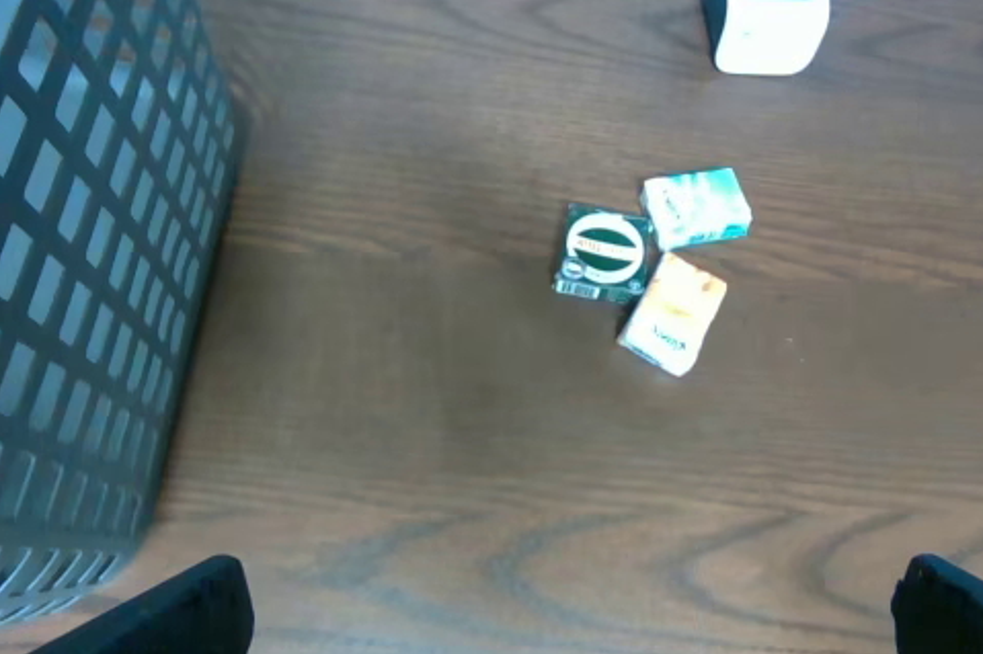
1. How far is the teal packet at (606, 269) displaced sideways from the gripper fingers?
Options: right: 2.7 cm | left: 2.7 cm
right: 2.7 cm
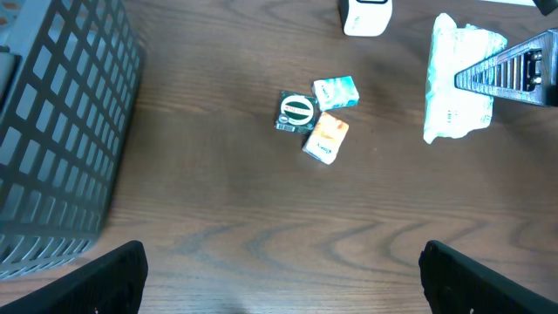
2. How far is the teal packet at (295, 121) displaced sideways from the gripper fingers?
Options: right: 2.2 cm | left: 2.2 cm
right: 2.2 cm
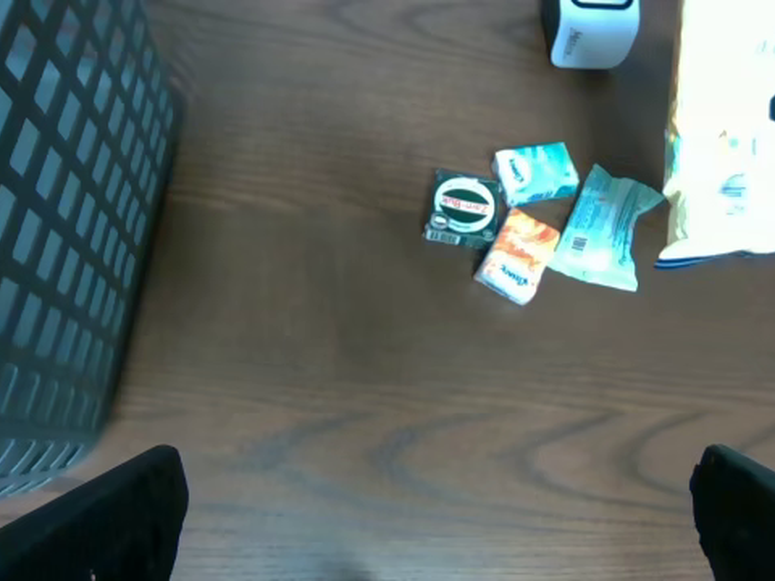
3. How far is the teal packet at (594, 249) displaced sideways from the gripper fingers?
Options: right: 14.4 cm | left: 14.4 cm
right: 14.4 cm
